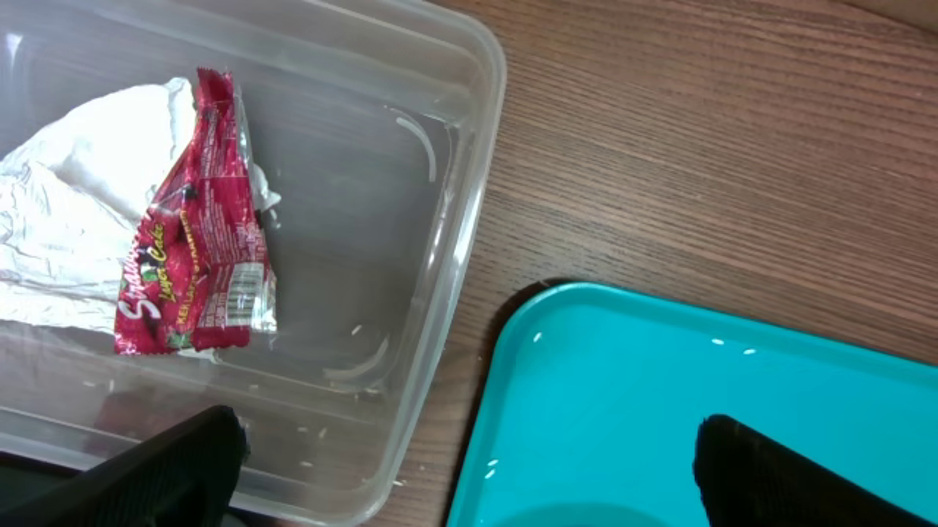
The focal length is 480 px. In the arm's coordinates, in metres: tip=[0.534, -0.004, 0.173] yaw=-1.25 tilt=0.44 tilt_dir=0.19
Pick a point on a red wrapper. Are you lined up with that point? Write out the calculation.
Red wrapper: pixel (200, 283)
Spot straight below the gripper: (450, 321)
Gap right in the image ≈ -0.120 m
Gap up in the image ≈ 0.021 m
Image right, in the arm's axes = (cos(yaw), sin(yaw)) = (cos(-1.25), sin(-1.25)) = (0.315, -0.949)
Image up, in the arm's axes = (-sin(yaw), cos(yaw)) = (0.949, 0.315)
Move = gap right × image right + gap up × image up = -0.120 × (0.315, -0.949) + 0.021 × (0.949, 0.315) = (-0.018, 0.120) m
New position = tip + move = (0.534, -0.004) + (-0.018, 0.120) = (0.516, 0.116) m
Length of the move = √((-0.018)² + 0.120²) = 0.121 m
Lined up (within 0.02 m)? 0.121 ≥ 0.02, so no
